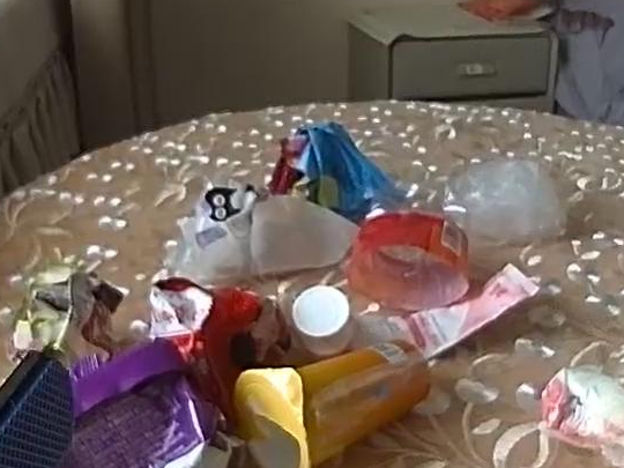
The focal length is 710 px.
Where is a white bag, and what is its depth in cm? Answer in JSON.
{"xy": [242, 227], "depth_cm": 44.3}
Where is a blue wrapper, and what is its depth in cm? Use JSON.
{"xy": [333, 162], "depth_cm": 50.9}
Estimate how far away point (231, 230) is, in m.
0.44
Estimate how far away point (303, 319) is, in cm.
36.7
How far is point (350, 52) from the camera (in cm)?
201.0
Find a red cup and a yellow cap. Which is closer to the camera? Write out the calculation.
Red cup: at (408, 257), depth ~ 42.6 cm
Yellow cap: at (340, 400), depth ~ 29.9 cm
Comparison: 29.9 < 42.6
Answer: yellow cap
